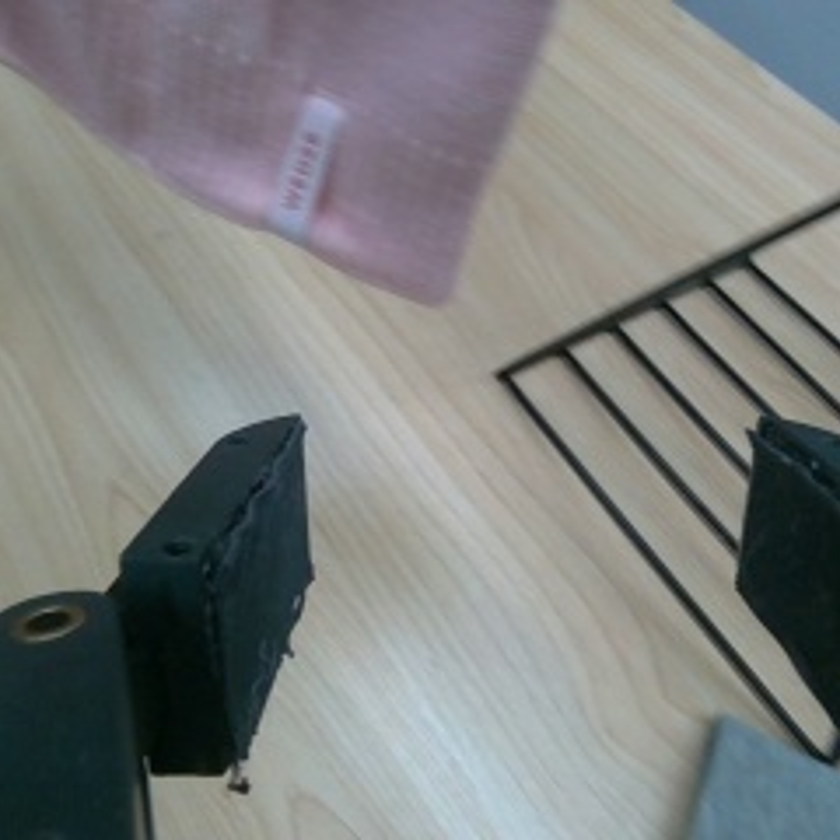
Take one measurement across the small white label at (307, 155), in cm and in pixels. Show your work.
Actual span ≈ 3.5 cm
Edges: (284, 237), (324, 99)
Apparent span = √((324 - 284)² + (237 - 99)²) = 144 px
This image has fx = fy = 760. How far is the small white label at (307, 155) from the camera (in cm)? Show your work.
Depth = focal length × actual span / apparent span = 760 × 3.5 / 144 = 18.5 cm
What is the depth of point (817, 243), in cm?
40.9
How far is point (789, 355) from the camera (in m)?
0.361
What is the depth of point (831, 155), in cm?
45.6
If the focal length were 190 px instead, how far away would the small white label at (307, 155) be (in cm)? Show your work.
Depth = focal length × actual span / apparent span = 190 × 3.5 / 144 = 4.6 cm
